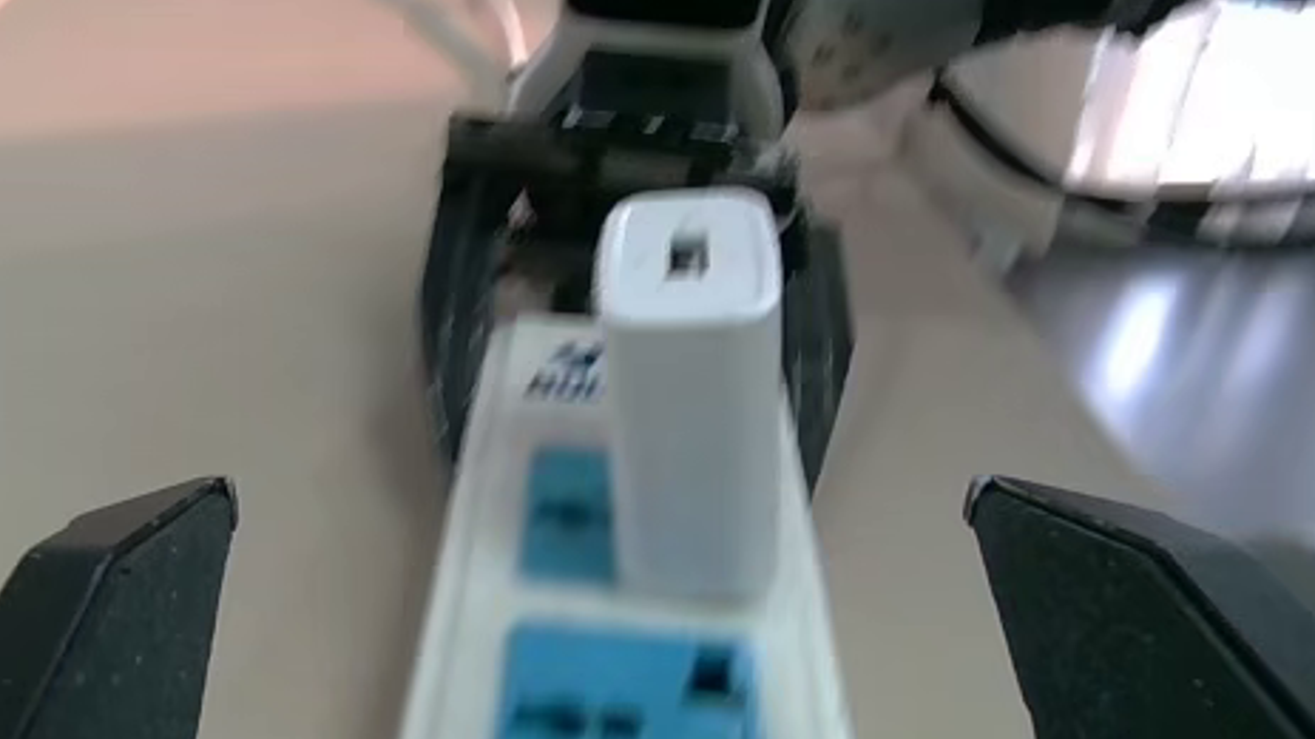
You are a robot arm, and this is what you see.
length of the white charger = 58 millimeters
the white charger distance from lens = 151 millimeters
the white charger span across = 23 millimeters
